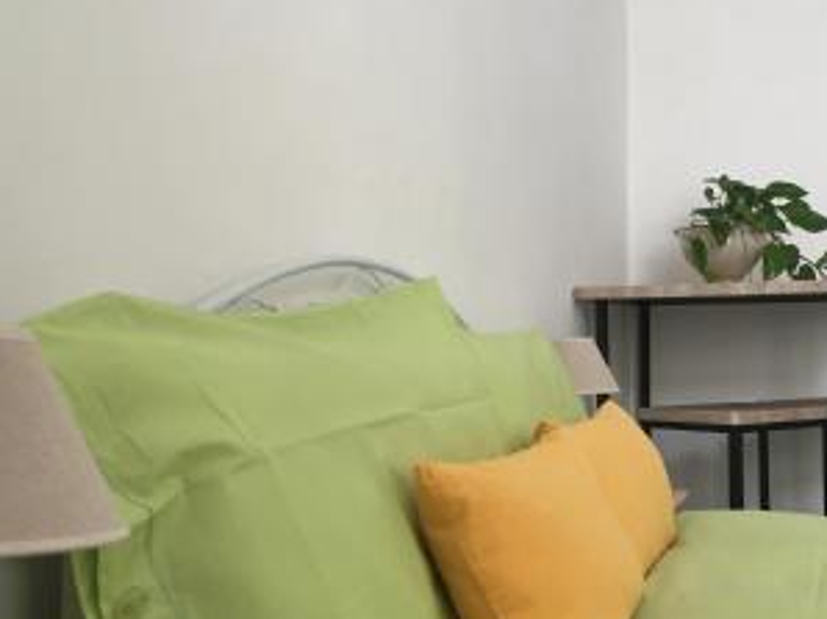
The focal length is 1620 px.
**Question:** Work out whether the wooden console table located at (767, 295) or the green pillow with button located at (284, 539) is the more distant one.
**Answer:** wooden console table

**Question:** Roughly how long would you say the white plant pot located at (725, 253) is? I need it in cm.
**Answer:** 18

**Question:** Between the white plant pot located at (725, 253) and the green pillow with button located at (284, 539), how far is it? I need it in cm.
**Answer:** 204

